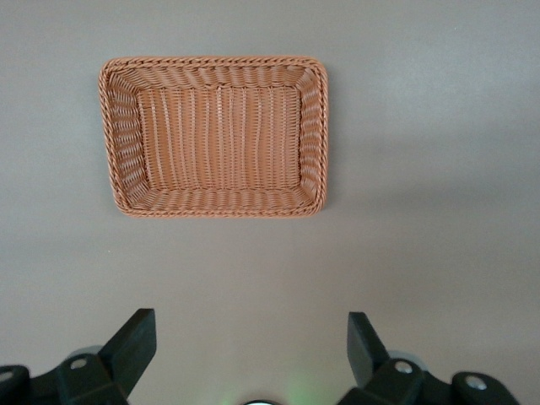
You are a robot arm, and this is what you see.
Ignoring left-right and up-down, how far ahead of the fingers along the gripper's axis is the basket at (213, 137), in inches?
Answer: Close to 16.1 in.
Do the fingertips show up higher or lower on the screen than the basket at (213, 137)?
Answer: In the photo, the fingertips appear lower than the basket at (213, 137).
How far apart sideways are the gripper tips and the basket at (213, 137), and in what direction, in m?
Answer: 0.092 m to the left or so.
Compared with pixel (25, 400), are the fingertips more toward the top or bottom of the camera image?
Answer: The fingertips are nearer the top of the camera image than pixel (25, 400).
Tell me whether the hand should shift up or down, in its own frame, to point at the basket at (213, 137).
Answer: Move the gripper up.
